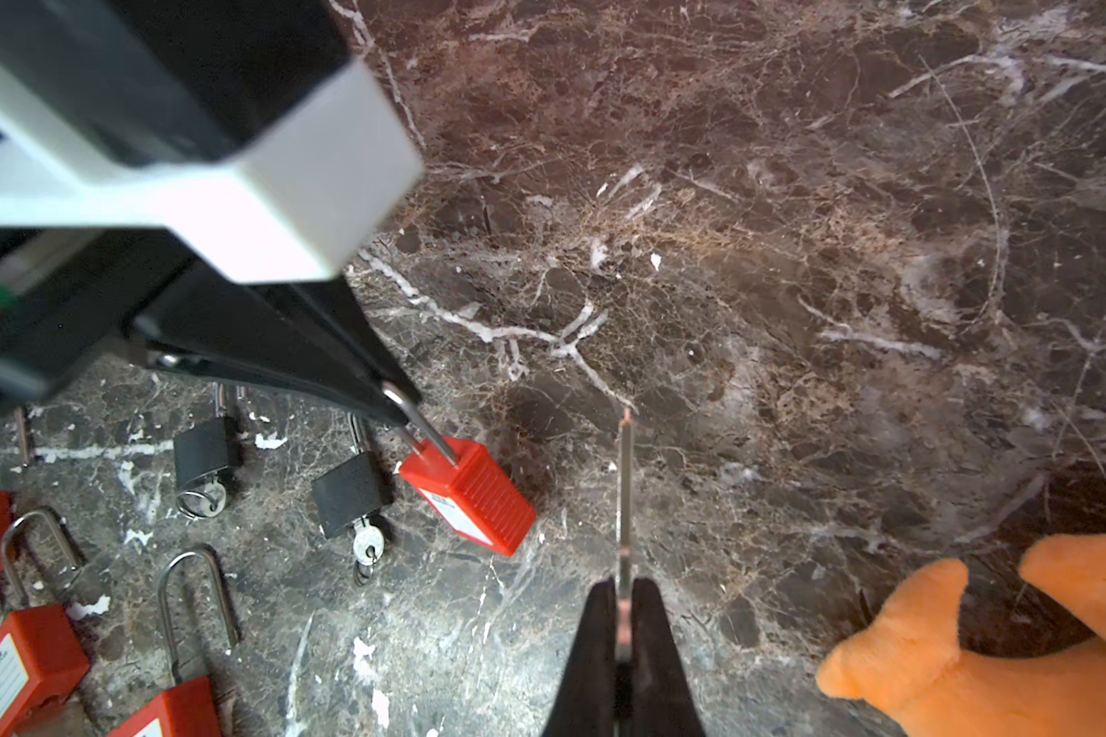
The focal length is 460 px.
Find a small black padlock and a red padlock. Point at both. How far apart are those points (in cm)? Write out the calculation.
Small black padlock: at (204, 446), depth ≈ 25.2 cm
Red padlock: at (454, 472), depth ≈ 17.6 cm
Gap across the image ≈ 16.5 cm
Depth gap = 25.2 - 17.6 = 7.6 cm
Total distance = √(gap across the image² + depth gap²) = √(16.5² + 7.6²) = 18.2 cm
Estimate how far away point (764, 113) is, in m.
0.237
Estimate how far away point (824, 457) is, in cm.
19.7
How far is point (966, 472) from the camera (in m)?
0.184
